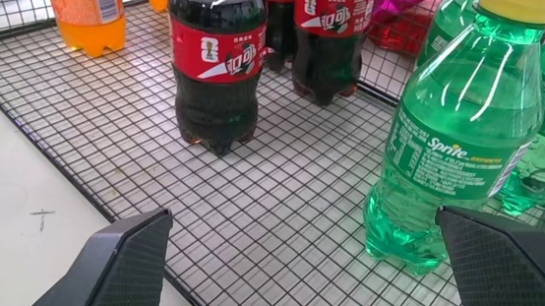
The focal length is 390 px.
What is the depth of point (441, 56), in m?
0.171
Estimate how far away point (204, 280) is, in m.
0.221
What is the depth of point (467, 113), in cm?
16.3
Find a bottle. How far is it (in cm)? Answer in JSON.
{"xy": [466, 118], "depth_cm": 16.4}
